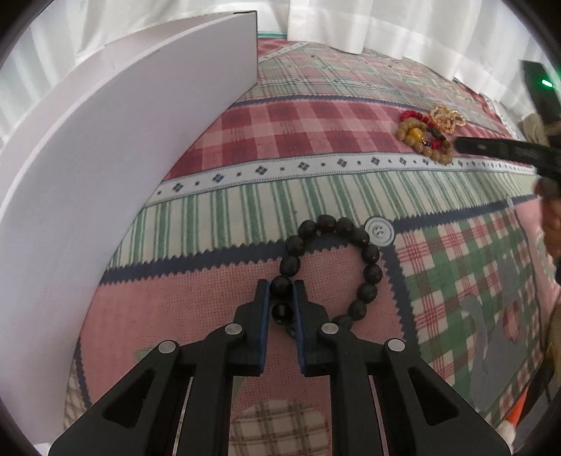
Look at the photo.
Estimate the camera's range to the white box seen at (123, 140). The depth is 99 millimeters.
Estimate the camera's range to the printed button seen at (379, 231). The depth is 138 millimeters.
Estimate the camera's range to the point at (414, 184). The depth is 157 millimeters.
